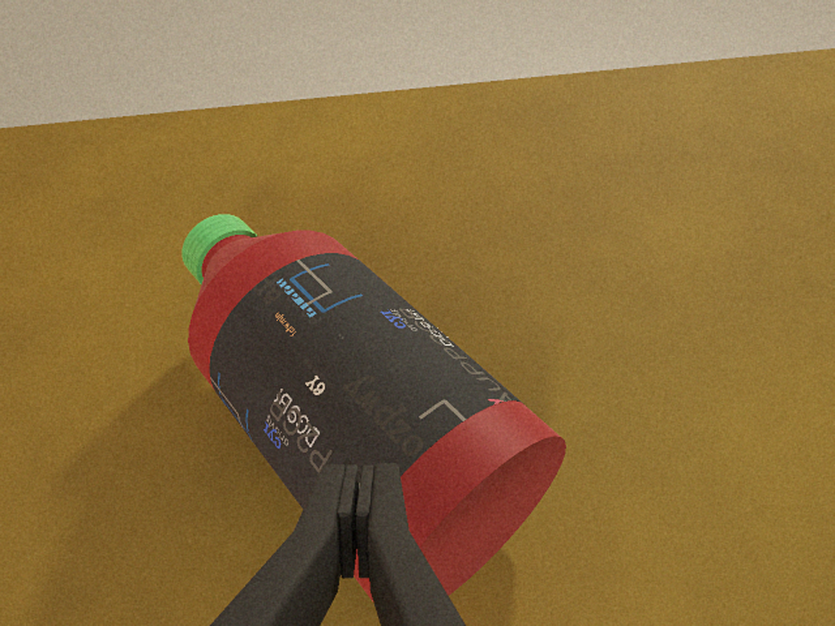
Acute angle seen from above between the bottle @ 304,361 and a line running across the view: 50 deg
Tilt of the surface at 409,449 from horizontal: 14 deg
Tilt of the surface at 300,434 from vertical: 45 deg
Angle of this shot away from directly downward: 39 deg
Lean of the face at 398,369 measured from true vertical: 81 deg
